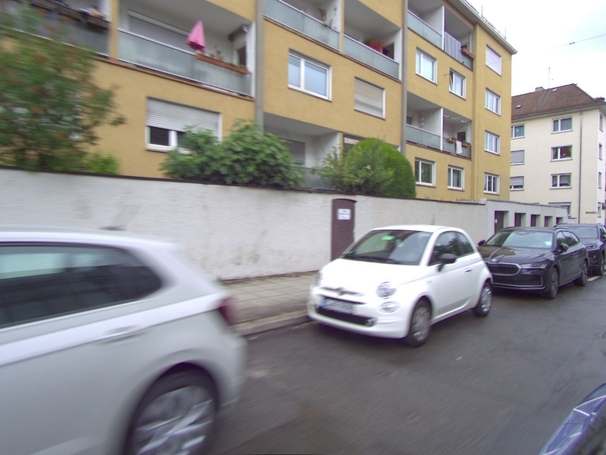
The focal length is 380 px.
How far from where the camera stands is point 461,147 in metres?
24.0

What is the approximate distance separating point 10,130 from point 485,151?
26835 millimetres

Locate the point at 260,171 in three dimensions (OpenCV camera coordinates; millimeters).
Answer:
(-965, -1211, 8482)

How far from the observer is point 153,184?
6852 mm

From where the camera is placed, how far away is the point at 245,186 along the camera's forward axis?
8321 mm

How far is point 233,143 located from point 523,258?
650 centimetres

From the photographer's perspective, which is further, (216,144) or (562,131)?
(562,131)

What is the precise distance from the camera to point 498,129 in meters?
27.6

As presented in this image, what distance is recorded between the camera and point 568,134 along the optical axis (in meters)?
41.3

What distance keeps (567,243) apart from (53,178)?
10299 mm

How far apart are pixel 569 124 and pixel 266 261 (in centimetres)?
4534

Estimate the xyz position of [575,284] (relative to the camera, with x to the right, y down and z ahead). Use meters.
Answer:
(6.93, 1.39, 10.00)

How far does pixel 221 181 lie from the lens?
7.83m

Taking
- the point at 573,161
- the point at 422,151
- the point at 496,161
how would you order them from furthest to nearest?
the point at 573,161 > the point at 496,161 > the point at 422,151

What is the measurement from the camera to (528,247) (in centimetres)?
846

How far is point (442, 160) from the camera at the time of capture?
22.5 metres

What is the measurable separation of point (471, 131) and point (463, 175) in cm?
321

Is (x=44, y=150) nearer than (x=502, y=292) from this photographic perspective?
Yes

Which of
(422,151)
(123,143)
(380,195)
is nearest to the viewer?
(123,143)

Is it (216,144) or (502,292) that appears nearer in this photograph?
(216,144)

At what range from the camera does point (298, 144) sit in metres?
16.0

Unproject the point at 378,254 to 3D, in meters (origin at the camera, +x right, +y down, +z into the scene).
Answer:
(1.06, 0.36, 5.37)

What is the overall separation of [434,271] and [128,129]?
8.32 m
